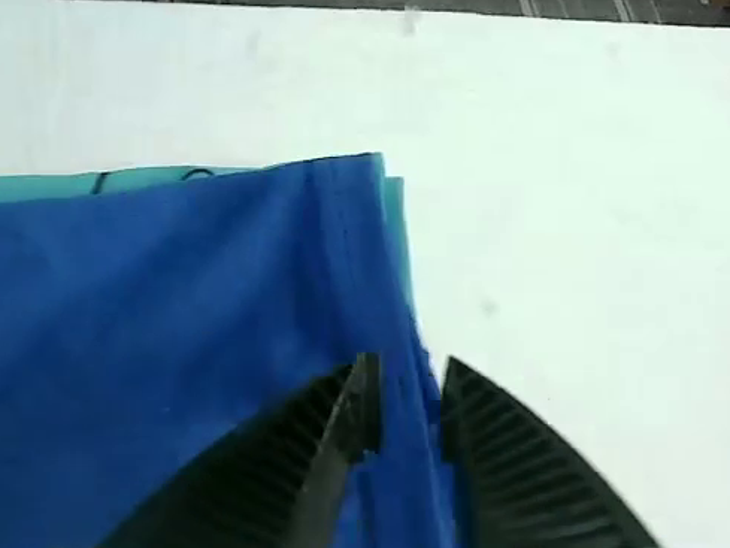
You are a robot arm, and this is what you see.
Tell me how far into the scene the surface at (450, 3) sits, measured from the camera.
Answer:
Depth: 135.5 centimeters.
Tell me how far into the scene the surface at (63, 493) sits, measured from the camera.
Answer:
Depth: 17.8 centimeters.
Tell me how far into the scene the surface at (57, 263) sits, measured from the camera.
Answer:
Depth: 20.1 centimeters.
